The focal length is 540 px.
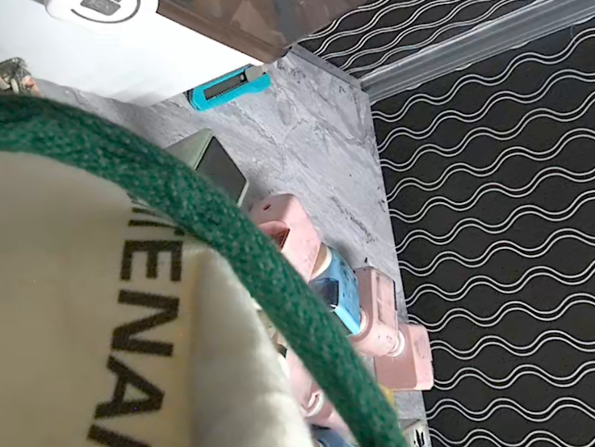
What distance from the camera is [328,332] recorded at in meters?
0.112

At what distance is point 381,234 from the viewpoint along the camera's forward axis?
2.932 feet

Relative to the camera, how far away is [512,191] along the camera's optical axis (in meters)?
0.894

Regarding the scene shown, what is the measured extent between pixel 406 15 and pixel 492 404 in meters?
0.559

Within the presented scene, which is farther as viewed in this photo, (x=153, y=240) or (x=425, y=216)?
(x=425, y=216)

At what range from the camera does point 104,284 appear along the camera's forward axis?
110mm

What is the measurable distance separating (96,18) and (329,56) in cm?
64.6

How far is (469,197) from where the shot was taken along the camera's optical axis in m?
0.927

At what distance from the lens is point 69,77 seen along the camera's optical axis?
361 mm

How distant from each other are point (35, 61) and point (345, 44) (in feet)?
1.950

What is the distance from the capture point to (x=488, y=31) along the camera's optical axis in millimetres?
901

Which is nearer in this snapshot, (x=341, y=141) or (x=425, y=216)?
(x=341, y=141)

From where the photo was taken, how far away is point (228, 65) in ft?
1.273

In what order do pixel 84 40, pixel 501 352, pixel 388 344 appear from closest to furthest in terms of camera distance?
pixel 84 40 < pixel 388 344 < pixel 501 352

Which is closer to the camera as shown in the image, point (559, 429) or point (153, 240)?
point (153, 240)

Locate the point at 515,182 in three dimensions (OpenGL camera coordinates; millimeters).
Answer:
(323, 59, -894)

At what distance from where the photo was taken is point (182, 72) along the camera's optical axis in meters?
0.387

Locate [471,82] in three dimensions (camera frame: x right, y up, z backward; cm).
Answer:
(27.4, 21.7, -94.3)

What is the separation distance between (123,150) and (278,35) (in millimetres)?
275

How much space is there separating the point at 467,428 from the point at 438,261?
0.808 feet

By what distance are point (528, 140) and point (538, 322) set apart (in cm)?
25.7

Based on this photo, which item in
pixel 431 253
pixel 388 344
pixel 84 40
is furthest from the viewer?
pixel 431 253

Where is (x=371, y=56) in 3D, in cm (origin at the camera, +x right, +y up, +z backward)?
(11.2, 25.5, -91.3)
